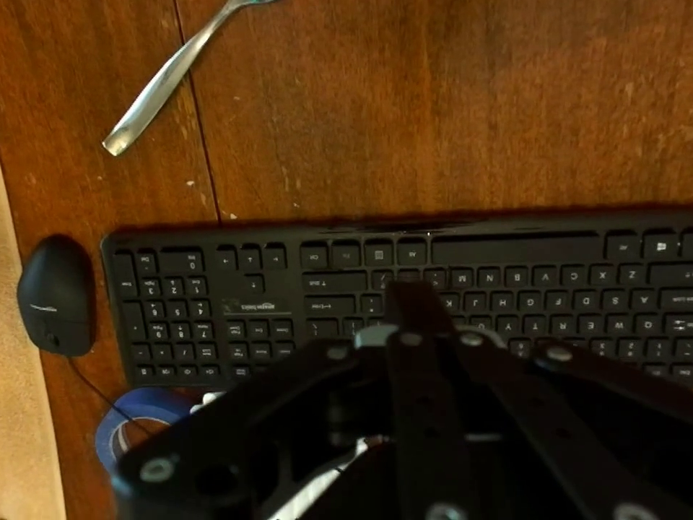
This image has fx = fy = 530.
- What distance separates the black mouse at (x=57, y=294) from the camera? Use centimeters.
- approx. 40.4 cm
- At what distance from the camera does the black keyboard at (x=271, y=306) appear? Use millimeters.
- approx. 410 mm
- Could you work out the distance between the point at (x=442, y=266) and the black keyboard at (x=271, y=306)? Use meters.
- approx. 0.134 m
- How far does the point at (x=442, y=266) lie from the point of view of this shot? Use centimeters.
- approx. 39.4 cm
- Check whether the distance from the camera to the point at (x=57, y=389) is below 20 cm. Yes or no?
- no
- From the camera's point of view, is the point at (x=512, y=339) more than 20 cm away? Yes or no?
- yes
